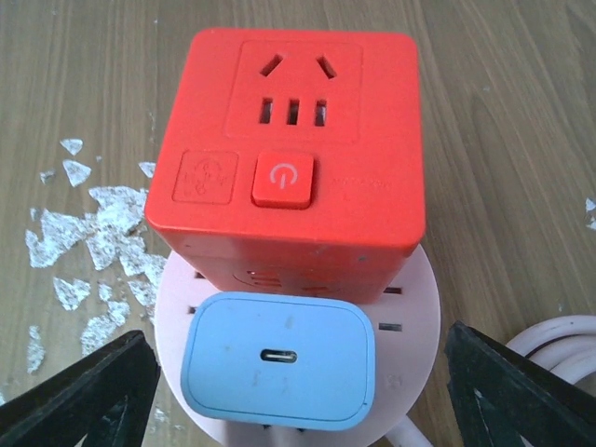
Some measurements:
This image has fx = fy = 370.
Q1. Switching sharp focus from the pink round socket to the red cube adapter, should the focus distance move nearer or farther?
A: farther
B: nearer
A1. B

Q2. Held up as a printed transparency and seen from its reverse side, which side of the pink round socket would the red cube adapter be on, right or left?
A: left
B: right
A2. B

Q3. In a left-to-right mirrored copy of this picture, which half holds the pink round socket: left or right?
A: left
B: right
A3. A

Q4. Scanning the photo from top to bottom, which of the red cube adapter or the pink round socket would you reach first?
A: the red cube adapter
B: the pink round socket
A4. A

